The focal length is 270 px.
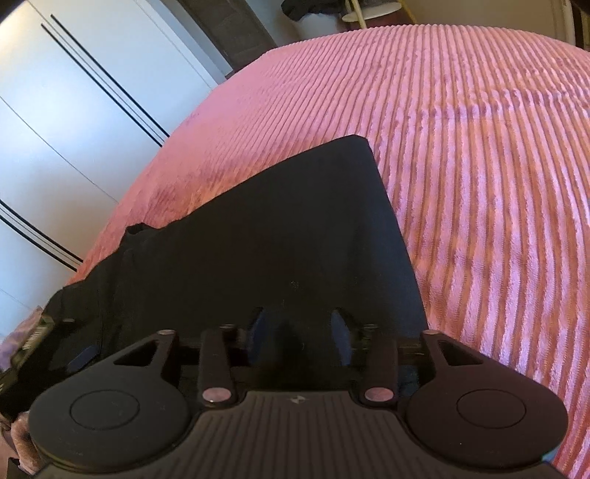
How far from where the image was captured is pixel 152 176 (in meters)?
0.529

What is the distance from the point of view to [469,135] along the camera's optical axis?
18.8 cm

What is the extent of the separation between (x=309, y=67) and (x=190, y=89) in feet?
3.843

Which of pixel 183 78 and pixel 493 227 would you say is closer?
pixel 493 227

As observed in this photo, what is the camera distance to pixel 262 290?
182 mm

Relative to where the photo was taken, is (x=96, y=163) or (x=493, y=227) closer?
(x=493, y=227)

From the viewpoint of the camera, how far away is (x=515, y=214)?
14.2 centimetres

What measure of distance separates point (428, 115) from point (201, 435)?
0.933ft

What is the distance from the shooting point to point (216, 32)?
221.7 cm

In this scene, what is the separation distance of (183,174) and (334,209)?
1.153 ft

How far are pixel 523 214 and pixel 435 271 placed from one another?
78 mm

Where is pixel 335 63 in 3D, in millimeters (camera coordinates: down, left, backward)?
(-318, -57, -379)

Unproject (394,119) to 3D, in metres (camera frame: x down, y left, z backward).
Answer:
(-0.132, -0.093, -0.239)

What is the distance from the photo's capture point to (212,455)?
3.8 centimetres

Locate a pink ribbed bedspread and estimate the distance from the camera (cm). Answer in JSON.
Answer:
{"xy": [479, 147], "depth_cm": 17.8}

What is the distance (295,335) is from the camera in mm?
154

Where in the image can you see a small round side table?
(368, 9)

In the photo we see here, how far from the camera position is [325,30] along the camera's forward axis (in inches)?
55.21
